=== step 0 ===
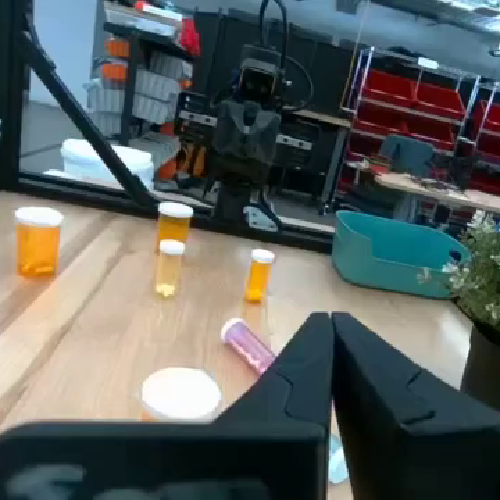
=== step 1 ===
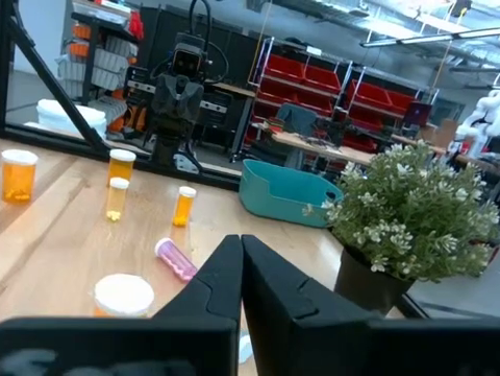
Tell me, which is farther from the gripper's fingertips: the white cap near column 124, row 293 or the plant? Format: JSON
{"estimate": "plant"}
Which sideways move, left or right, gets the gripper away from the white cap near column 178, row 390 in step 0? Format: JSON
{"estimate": "right"}
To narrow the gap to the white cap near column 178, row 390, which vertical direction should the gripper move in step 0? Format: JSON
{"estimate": "down"}
